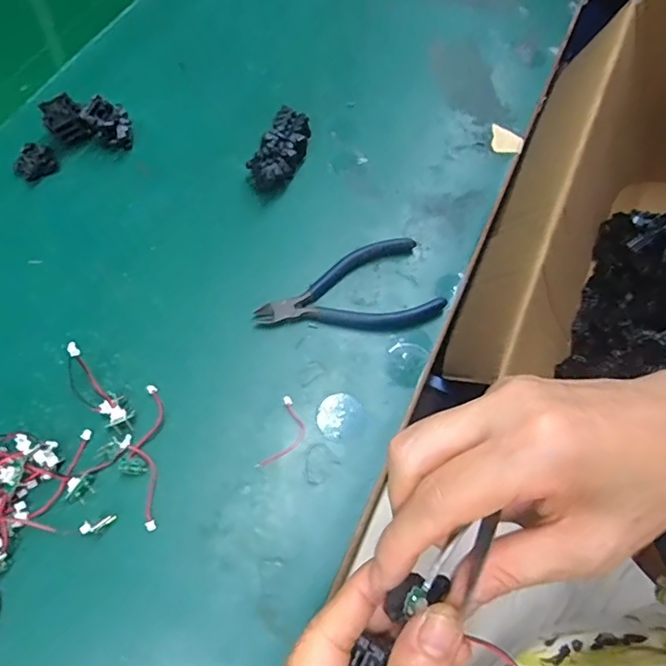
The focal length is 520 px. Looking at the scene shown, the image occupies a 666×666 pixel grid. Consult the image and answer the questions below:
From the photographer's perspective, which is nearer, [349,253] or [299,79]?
[349,253]

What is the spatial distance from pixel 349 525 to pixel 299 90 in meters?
0.35

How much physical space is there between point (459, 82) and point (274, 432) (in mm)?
356

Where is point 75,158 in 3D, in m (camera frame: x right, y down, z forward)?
(-0.188, -0.127, 0.379)

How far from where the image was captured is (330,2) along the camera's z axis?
51.7cm

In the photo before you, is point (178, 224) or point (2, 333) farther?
point (178, 224)

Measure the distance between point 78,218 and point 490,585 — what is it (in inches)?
13.11

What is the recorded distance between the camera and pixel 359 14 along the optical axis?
0.51 m

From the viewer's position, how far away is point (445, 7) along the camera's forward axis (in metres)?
0.51

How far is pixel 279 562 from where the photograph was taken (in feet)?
0.89

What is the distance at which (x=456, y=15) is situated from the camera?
1.664 feet

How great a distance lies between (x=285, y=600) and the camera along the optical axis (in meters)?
0.27

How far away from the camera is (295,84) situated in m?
0.45

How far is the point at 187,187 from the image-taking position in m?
0.37

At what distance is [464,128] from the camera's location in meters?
0.42

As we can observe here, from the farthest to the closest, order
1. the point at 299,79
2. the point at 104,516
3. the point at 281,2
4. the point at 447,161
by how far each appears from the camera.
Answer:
the point at 281,2, the point at 299,79, the point at 447,161, the point at 104,516

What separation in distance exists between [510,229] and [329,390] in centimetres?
47.8

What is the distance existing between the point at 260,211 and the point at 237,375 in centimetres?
12.6

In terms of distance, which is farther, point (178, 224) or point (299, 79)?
point (299, 79)

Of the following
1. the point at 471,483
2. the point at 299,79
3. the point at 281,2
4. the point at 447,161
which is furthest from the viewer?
the point at 281,2

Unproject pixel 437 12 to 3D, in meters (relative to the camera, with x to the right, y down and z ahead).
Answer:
(0.102, -0.314, 0.509)

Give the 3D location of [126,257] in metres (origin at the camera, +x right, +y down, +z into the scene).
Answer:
(-0.138, -0.051, 0.345)

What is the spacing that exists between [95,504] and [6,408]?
81 mm
